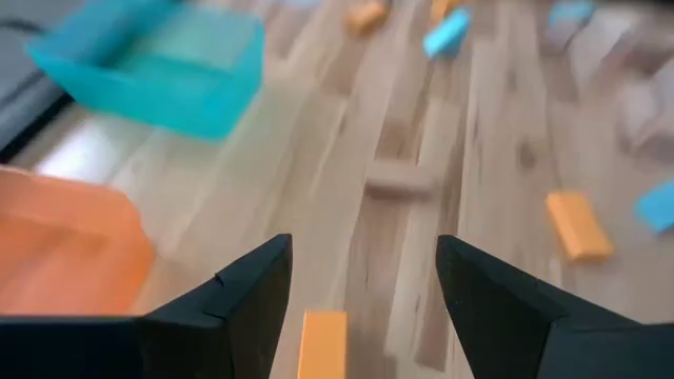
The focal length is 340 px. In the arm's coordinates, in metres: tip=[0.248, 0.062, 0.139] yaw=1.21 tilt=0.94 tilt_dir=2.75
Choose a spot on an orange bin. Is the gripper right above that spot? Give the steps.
Orange bin: pixel (63, 253)
Going straight down, the gripper lands at: (345, 344)
Gap right in the image ≈ -0.222 m
Gap up in the image ≈ 0.064 m
Image right, in the arm's axes = (cos(yaw), sin(yaw)) = (cos(1.21), sin(1.21)) = (0.353, 0.936)
Image up, in the arm's axes = (-sin(yaw), cos(yaw)) = (-0.936, 0.353)
Move = gap right × image right + gap up × image up = -0.222 × (0.353, 0.936) + 0.064 × (-0.936, 0.353) = (-0.138, -0.185) m
New position = tip + move = (0.248, 0.062) + (-0.138, -0.185) = (0.110, -0.123) m
Distance to move = √((-0.138)² + (-0.185)²) = 0.231 m
Lined up (within 0.02 m)? 0.231 ≥ 0.02, so no
